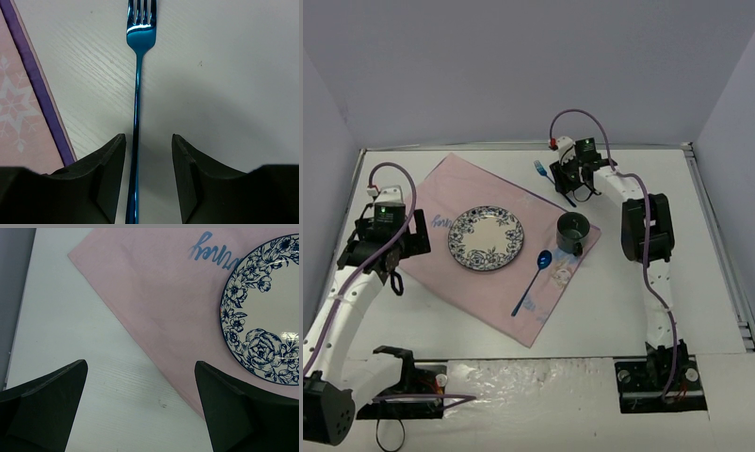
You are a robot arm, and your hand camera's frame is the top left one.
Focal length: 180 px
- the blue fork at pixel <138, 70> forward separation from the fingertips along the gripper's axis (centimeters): 3.9
